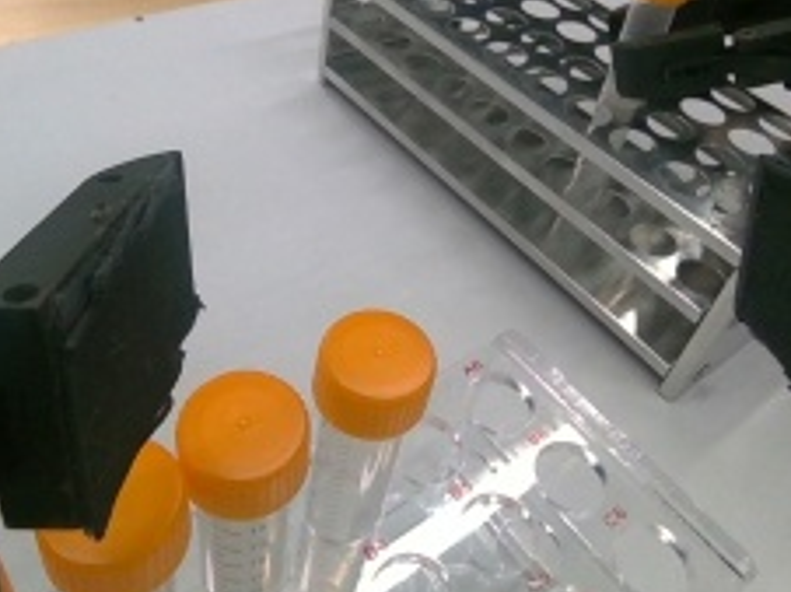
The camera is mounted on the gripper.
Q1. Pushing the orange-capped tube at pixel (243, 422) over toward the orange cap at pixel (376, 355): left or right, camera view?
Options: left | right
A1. right

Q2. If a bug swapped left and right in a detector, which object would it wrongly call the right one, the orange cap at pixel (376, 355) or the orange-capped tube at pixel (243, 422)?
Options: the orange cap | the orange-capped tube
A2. the orange-capped tube

